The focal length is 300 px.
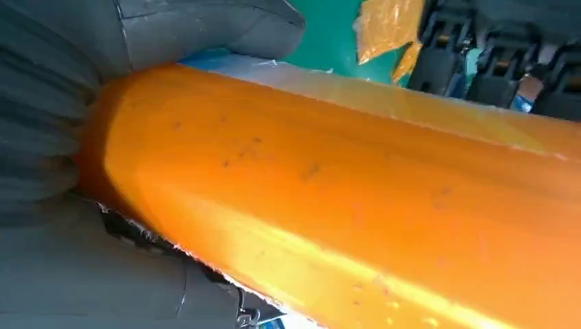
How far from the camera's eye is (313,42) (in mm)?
376

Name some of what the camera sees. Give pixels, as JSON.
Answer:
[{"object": "bottle", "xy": [342, 199]}]

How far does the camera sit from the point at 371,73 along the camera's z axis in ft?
1.716

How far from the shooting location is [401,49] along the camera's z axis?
0.494 m
